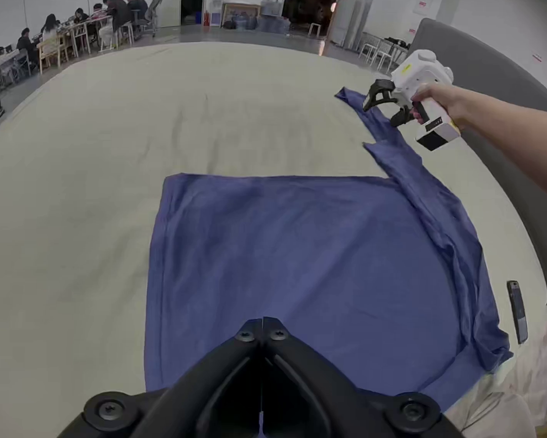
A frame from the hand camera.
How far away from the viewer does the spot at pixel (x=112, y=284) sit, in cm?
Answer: about 17.7 cm
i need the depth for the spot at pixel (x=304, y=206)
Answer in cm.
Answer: about 28.3 cm
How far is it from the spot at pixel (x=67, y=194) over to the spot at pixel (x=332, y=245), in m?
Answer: about 0.375 m
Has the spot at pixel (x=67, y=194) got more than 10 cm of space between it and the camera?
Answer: yep
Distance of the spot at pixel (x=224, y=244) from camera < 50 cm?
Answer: yep
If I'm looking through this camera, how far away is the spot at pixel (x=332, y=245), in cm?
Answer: about 25.6 cm
